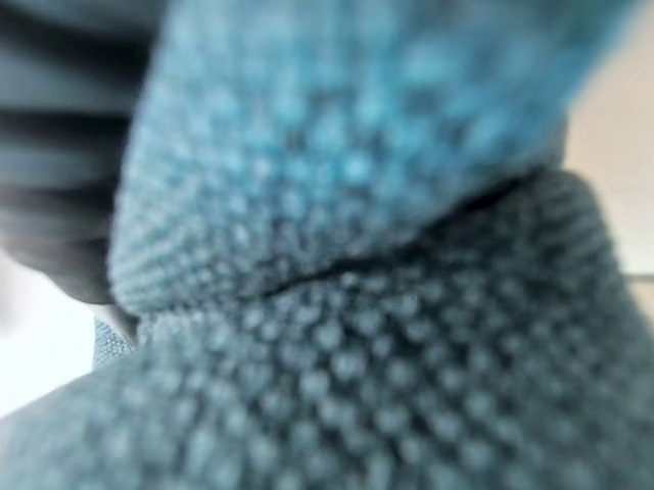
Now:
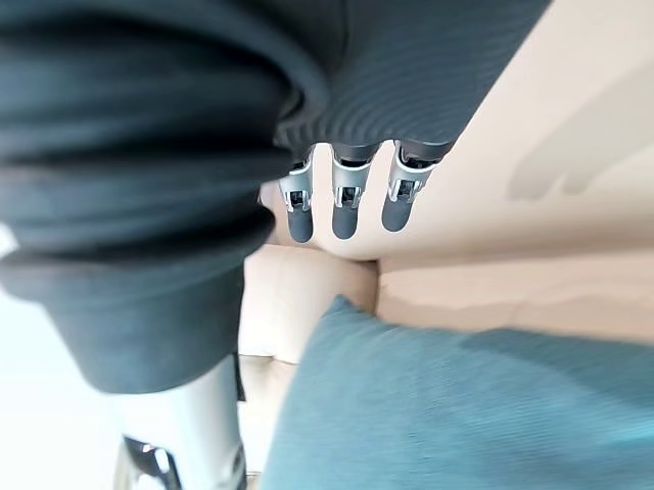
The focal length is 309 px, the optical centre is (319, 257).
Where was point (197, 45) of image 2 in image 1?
moved
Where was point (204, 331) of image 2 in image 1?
on the gripper
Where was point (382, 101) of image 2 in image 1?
moved
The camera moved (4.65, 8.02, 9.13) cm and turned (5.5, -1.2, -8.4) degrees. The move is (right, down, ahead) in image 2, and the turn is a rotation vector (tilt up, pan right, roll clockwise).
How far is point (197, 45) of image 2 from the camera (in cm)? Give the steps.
In image 1: it moved, so can't triangulate
Depth ≈ 4.3 cm
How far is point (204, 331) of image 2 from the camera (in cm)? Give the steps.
In image 1: it moves with the camera, so can't triangulate
Depth ≈ 8.4 cm
